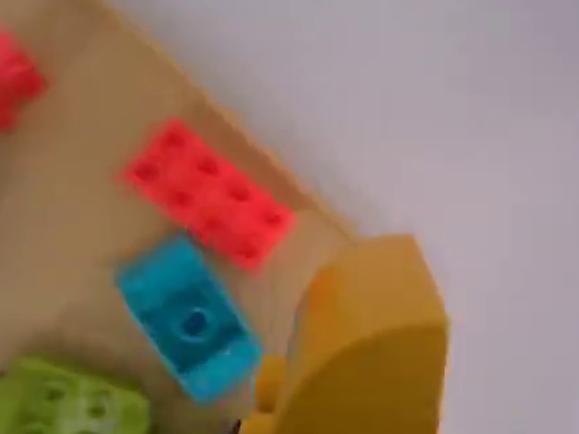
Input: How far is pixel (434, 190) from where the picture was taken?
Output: 0.244 metres
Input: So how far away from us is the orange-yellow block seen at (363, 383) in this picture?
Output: 0.057 metres
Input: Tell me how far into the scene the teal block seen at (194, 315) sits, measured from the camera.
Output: 0.202 metres
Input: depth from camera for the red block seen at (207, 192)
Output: 0.215 metres
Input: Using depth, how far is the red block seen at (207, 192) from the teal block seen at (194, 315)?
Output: 0.049 metres
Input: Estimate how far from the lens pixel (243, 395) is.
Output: 0.221 metres
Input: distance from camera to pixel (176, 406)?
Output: 0.217 metres
